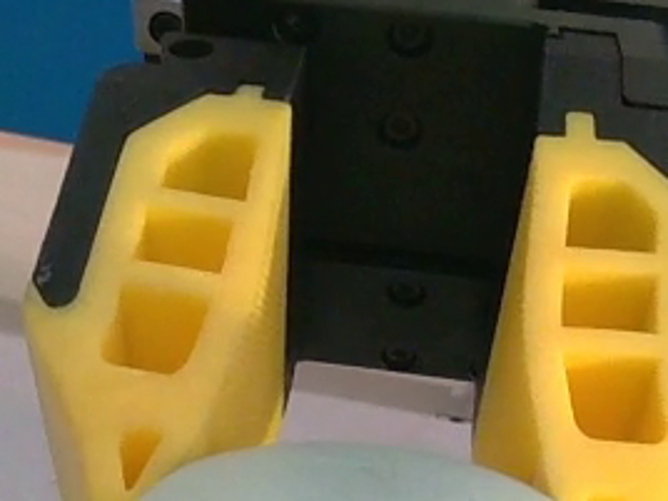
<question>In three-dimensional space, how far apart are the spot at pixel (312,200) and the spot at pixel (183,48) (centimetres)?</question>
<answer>3.3 centimetres</answer>
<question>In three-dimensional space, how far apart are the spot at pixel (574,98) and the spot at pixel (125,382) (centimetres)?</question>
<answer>6.7 centimetres</answer>
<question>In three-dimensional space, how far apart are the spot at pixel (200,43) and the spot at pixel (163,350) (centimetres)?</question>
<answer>4.7 centimetres</answer>
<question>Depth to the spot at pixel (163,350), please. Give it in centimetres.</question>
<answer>11.4 centimetres</answer>
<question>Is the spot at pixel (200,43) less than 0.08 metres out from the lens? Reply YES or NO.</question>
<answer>NO</answer>
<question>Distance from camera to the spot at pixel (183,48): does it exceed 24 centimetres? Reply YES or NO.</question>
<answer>NO</answer>
